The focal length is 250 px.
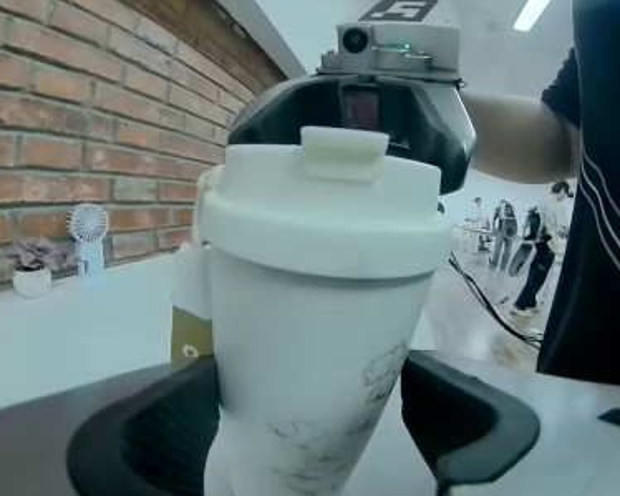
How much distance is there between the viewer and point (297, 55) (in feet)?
2.33

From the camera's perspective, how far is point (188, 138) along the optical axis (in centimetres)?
55.2

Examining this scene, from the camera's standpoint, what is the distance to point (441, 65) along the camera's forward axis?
0.14 meters

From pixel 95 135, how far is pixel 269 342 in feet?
1.69

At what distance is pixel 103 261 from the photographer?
405 mm

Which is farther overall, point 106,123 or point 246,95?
point 246,95

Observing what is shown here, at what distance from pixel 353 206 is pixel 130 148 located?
55.0 cm

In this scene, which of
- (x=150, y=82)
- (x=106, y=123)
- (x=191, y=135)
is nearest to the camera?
(x=106, y=123)

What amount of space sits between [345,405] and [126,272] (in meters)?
0.51

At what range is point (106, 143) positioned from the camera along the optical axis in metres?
0.36

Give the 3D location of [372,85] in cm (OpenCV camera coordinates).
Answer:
(4.4, -11.5, 15.4)

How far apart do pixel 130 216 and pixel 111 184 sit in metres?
0.08

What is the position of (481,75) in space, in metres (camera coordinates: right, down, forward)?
(2.265, -2.235, 2.486)

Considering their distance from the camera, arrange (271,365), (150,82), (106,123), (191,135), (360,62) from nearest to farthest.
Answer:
(271,365)
(360,62)
(106,123)
(150,82)
(191,135)

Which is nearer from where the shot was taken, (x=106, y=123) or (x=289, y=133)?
(x=289, y=133)

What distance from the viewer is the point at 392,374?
0.07 meters

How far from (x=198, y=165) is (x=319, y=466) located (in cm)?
68.2

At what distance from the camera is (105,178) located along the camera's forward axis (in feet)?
1.24

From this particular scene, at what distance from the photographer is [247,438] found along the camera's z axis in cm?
7.7

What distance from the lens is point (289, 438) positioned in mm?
70

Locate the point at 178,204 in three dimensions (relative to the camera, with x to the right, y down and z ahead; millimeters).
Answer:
(-327, -106, 571)

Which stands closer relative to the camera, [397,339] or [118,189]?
[397,339]
